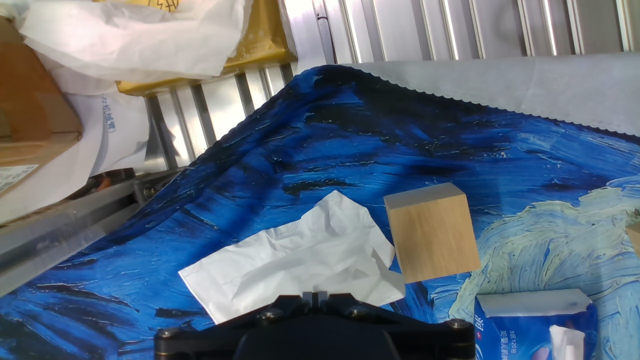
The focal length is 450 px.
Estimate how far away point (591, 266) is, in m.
0.401
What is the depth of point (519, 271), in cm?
40.4
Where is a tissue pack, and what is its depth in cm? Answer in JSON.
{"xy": [516, 316], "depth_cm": 36.9}
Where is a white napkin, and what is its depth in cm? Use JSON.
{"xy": [325, 253], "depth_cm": 40.0}
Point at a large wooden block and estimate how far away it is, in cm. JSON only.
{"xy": [427, 210], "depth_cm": 34.2}
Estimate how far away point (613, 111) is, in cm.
37.8
